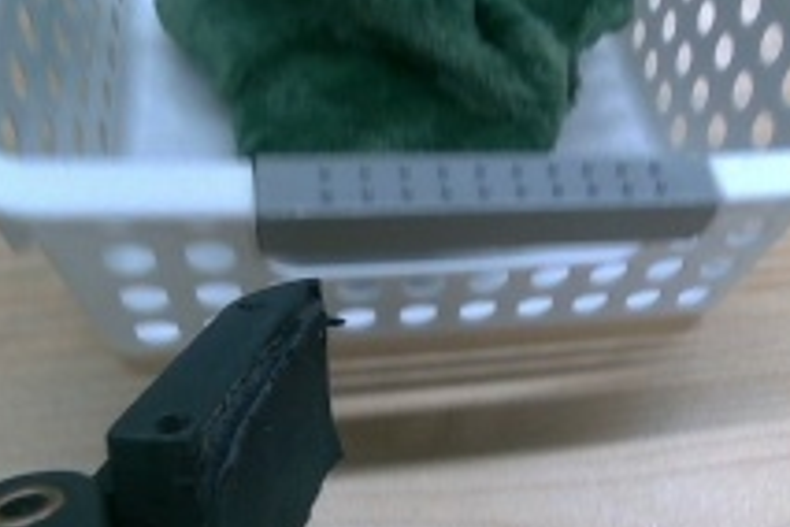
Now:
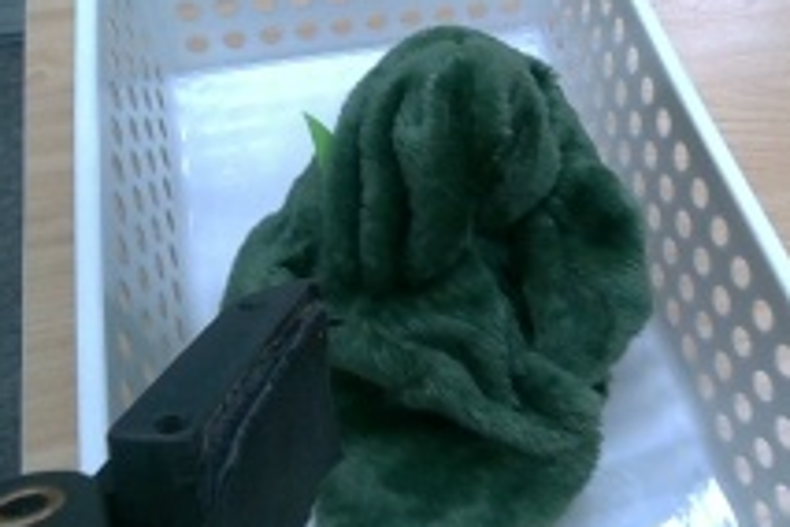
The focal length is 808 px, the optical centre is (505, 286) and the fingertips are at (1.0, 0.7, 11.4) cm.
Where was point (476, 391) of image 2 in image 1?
[433, 3]
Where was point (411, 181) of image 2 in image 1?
out of view
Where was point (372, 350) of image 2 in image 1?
out of view
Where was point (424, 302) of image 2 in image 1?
out of view
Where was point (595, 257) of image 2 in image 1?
out of view
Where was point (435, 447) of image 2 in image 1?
[382, 72]
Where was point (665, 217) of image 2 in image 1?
out of view
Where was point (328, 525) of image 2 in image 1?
[250, 139]
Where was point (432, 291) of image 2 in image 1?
out of view
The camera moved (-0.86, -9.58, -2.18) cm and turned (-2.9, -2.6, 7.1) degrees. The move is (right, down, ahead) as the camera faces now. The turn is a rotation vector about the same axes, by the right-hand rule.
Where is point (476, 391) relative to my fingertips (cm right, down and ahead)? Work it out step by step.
Same point in image 1: (433, 3)
Lens distortion: small
Corrected for the turn = (433, 3) rotated by (2.9, 2.6, -7.1) degrees = (431, -33)
Parallax in y = -33 - 391 = -424 px
Pixels from centre = -33 - 286 = -319 px
Depth = (focal length × move down - pixels from centre × move ahead) / parallax = (808 × (-9.58) - (-319) × (-2.18)) / (-424) = (-7740.64 - 695.42) / (-424) = -8436.06 / (-424) = 19.9 cm
Right of the camera = (x - centre x) × depth / focal length = (476 - 505) × 19.9 / 808 = -0.7 cm
Down from the camera = (y - centre y) × depth / focal length = (391 - 286) × 19.9 / 808 = 2.6 cm
From the fingertips = (right, down, depth) - fingertips = (-0.7, 2.6, 19.9) - (1.0, 0.7, 11.4) = (-1.7, 1.9, 8.5) cm
Between the fingers? no
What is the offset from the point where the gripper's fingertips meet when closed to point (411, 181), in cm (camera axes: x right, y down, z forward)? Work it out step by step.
Same point in image 1: out of view, so can't triangulate
Depth ≈ 19.0 cm
Right of the camera = (x - centre x) × depth / focal length = (411 - 505) × 19.0 / 808 = -2.2 cm
Down from the camera = (y - centre y) × depth / focal length = (181 - 286) × 19.0 / 808 = -2.5 cm
From the fingertips = (right, down, depth) - fingertips = (-2.2, -2.5, 19.0) - (1.0, 0.7, 11.4) = (-3.2, -3.2, 7.6) cm
Between the fingers? no
